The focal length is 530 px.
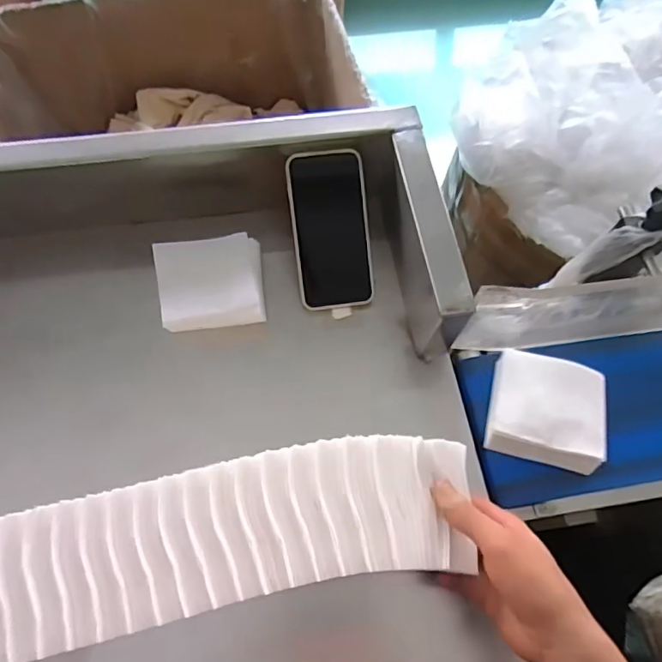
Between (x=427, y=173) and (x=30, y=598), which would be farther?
(x=427, y=173)

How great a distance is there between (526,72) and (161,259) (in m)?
0.666

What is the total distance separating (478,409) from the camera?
20.17 inches

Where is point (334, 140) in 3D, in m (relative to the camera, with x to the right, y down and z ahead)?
(0.003, -0.187, 0.515)

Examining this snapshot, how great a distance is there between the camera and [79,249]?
0.504 meters

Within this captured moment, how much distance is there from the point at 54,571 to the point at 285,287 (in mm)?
319

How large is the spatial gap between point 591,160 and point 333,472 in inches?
29.51

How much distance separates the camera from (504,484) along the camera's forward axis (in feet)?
1.589

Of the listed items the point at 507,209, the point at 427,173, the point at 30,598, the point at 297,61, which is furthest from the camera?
the point at 297,61

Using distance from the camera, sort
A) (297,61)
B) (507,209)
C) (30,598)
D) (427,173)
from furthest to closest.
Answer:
(297,61)
(507,209)
(427,173)
(30,598)

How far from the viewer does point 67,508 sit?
37.1cm

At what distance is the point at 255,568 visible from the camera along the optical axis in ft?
1.187

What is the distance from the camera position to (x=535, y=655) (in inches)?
13.76

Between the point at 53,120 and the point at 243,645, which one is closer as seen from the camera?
the point at 243,645

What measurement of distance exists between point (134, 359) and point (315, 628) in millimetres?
298

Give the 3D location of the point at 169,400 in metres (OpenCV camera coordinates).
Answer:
(-0.160, 0.069, 0.523)

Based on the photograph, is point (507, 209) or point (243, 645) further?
point (507, 209)

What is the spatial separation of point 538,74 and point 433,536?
795 millimetres

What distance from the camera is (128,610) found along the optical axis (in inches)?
13.62

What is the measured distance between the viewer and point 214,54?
3.200 feet

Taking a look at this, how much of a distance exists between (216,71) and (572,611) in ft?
3.332

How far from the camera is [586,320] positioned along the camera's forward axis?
19.64 inches

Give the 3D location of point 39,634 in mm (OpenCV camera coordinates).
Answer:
(-186, 194, 337)
